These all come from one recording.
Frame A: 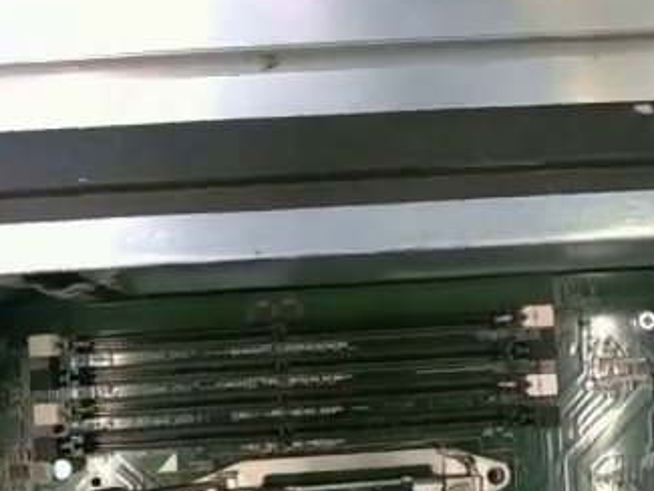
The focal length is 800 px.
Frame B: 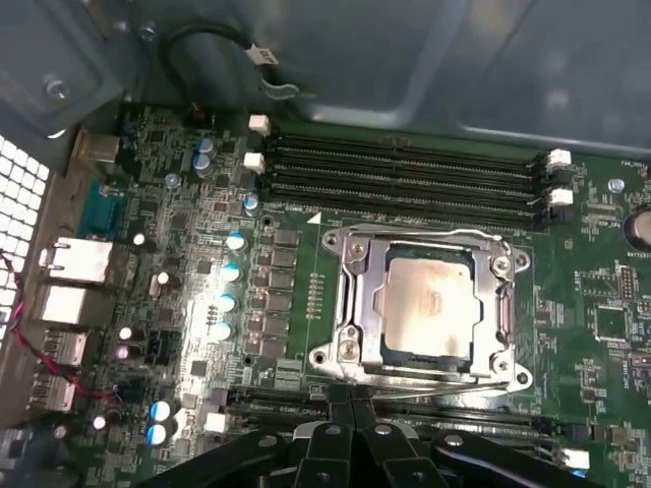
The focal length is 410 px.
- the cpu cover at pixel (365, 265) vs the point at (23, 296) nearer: the point at (23, 296)
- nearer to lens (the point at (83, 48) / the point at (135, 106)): the point at (83, 48)
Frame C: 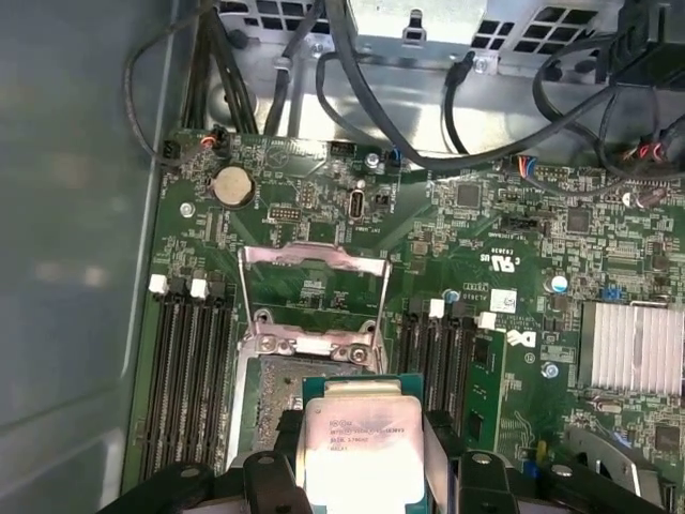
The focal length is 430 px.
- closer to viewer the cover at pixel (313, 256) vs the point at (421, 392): the point at (421, 392)
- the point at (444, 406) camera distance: 0.212 m
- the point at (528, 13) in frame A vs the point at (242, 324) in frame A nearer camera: the point at (242, 324) in frame A
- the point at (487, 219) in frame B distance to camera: 0.200 m
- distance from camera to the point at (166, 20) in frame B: 0.155 m
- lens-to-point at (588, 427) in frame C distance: 0.212 m
